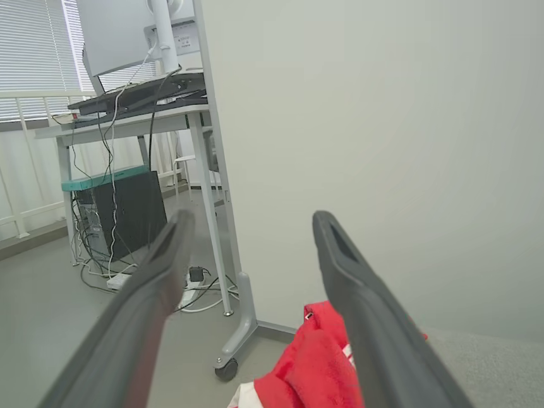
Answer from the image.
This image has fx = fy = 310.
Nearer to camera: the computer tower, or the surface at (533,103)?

The surface at (533,103).

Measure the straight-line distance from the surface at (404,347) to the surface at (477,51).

About 0.694 m.

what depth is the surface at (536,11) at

About 0.516 m.

